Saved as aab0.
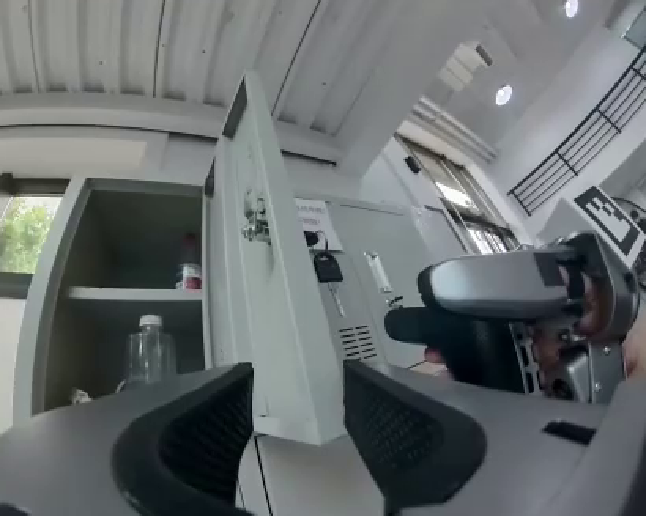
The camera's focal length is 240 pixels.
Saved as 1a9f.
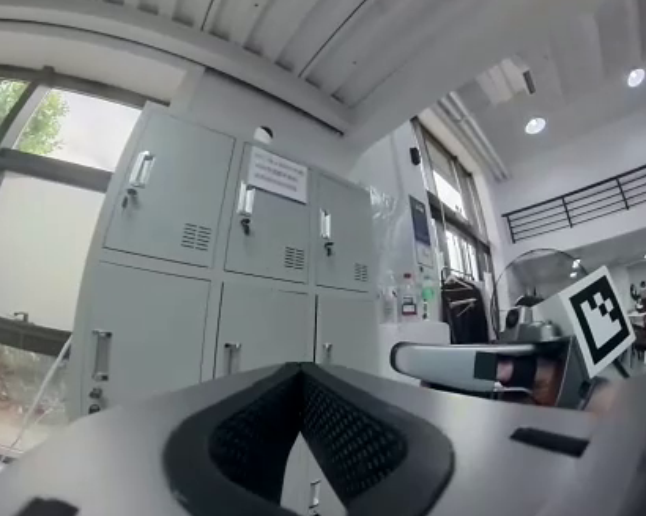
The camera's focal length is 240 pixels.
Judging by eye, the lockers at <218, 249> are 22.6 in from the camera.
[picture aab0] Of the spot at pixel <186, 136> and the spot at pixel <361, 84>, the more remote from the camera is the spot at pixel <361, 84>.
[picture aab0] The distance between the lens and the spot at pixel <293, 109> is 54.5 in.
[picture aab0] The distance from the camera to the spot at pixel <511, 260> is 4.3 in.
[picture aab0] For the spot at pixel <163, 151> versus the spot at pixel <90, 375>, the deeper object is the spot at pixel <163, 151>.
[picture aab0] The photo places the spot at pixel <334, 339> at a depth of 16.2 in.
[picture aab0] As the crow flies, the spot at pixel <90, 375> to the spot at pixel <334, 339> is 18.3 in.
